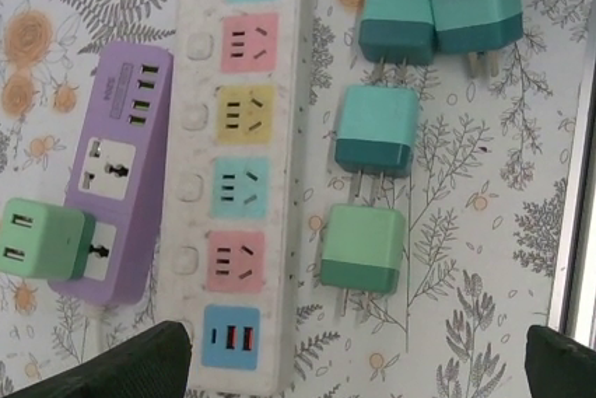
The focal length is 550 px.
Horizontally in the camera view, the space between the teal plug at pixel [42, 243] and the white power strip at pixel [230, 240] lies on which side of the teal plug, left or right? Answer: Right
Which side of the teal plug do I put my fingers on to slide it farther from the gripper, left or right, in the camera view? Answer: Right
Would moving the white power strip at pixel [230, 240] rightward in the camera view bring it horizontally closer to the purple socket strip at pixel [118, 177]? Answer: No
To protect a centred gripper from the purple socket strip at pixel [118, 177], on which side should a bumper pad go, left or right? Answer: Left
